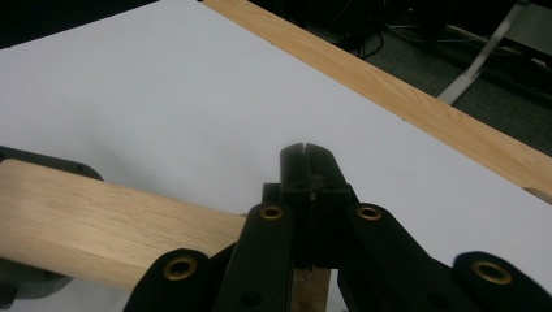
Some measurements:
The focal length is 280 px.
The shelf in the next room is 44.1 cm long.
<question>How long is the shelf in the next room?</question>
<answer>The shelf in the next room is 44.1 cm long.</answer>
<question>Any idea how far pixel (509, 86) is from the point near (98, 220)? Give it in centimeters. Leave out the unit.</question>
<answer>193.8</answer>
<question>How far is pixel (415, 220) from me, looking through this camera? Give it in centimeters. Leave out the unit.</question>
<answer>23.5</answer>
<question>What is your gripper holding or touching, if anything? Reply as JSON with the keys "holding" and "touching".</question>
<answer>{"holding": null, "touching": "unclear; a light wooden piece passes behind or beneath the gripper"}</answer>
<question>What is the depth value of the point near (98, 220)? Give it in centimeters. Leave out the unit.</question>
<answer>8.8</answer>
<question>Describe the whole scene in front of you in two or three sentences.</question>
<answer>My black gripper, with brass-coloured rings at its joints, reaches in from the bottom over a plain white surface. A light wooden piece extends from the left towards the gripper, with a dark rounded object under its left end. Beyond the wooden edge at the upper right there is a dark floor with cables and a pale slanted bar.</answer>
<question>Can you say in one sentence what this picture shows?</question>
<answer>A black gripper with closed fingers is seen over a white surface, with a light wooden piece to the left and a wooden edge running along the right.</answer>
